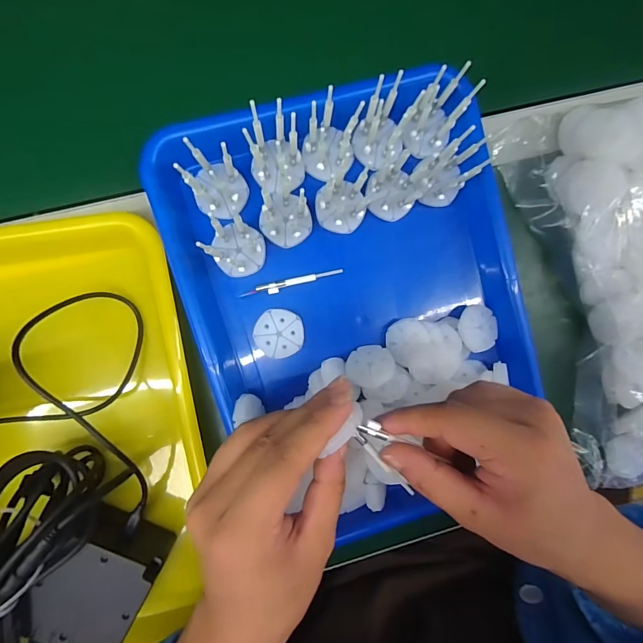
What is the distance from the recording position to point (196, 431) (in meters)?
0.294

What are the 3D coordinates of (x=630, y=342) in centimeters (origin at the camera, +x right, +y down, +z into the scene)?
(24.8, 1.7, 30.0)

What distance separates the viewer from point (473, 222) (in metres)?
0.314

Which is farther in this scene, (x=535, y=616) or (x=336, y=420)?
(x=535, y=616)

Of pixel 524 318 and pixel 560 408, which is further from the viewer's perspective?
pixel 560 408

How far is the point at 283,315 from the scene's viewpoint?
31.3cm

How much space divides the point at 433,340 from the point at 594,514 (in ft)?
0.484

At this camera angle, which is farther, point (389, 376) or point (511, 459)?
point (389, 376)

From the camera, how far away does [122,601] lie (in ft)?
0.894

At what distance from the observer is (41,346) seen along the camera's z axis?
0.315 meters

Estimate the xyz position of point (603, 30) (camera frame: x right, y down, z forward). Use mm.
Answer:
(344, -352, 482)

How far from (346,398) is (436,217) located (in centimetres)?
18.7

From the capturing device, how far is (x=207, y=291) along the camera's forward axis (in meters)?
0.307

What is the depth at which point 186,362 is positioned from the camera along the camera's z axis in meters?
0.293

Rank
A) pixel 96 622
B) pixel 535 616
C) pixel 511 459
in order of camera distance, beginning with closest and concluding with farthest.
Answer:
1. pixel 511 459
2. pixel 96 622
3. pixel 535 616

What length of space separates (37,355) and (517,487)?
34.3cm

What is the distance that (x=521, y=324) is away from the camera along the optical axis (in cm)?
30.6

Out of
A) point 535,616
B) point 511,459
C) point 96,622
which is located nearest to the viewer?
point 511,459

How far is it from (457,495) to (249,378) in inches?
7.18

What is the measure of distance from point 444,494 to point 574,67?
57.7 cm

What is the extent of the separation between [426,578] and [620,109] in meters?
0.424

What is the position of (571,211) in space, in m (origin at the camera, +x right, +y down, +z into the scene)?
(0.197, -0.086, 0.305)

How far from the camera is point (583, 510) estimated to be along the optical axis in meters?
0.202
